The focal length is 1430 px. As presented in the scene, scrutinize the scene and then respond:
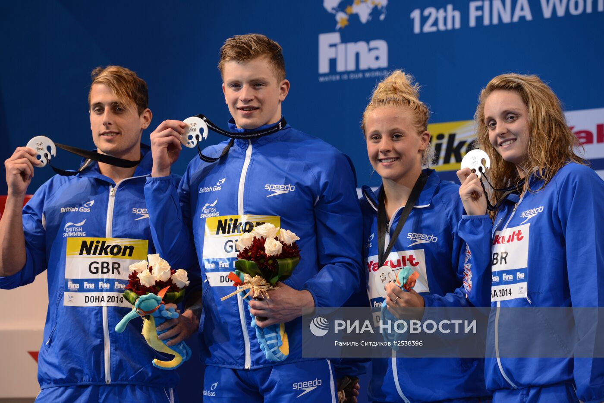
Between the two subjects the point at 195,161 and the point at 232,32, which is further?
the point at 232,32

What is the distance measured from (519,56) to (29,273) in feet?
12.2

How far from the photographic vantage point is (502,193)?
18.7 feet

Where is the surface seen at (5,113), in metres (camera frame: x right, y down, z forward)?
(-2.51, -0.74, 12.05)

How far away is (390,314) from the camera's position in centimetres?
559

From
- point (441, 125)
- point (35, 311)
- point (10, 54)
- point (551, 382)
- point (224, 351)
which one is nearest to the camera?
point (551, 382)

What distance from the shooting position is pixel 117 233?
6.25 meters

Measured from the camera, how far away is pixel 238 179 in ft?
19.1

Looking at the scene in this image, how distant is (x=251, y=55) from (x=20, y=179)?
1.19 m

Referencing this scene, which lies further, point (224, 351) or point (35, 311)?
point (35, 311)

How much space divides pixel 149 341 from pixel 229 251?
50 cm

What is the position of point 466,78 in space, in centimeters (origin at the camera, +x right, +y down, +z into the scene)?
(107, -79, 924)

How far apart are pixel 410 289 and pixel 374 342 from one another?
60 cm

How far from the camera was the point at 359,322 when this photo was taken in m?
5.94

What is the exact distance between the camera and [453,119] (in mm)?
9305

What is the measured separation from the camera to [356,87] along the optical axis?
998 cm

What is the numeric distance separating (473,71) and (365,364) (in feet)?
11.4

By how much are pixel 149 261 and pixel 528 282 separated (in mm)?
1519

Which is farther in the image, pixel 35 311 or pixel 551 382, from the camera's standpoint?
pixel 35 311

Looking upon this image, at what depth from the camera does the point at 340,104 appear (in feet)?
33.1

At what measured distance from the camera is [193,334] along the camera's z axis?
6.79m

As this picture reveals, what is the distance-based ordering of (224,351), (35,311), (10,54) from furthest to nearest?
(10,54) > (35,311) > (224,351)

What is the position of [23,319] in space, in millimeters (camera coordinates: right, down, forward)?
(-1464, 622, 7508)
